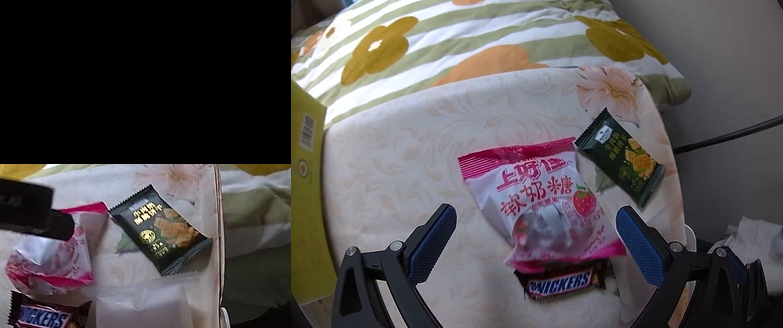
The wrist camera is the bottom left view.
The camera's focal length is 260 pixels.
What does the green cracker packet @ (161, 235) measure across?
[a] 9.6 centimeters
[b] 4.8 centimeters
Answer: b
